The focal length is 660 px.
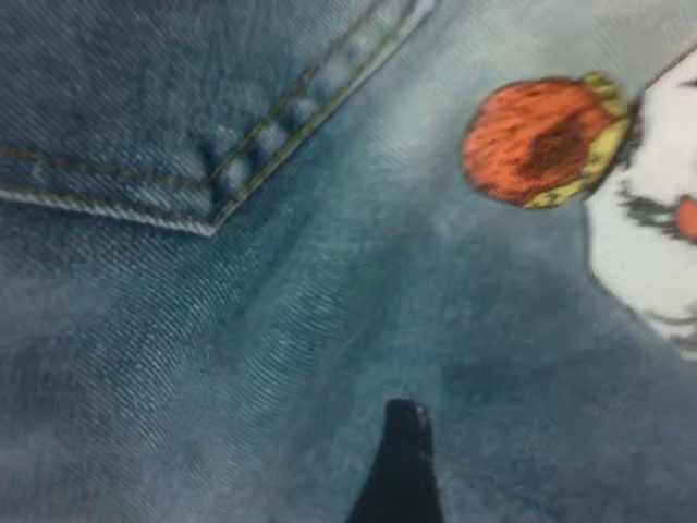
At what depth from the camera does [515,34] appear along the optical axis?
14.9 cm

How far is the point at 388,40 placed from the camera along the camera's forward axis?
0.539 feet

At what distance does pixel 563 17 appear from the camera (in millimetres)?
143

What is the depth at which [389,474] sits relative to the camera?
9.7cm

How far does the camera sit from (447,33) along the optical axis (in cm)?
15.8

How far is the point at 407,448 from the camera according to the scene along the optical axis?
0.340 feet
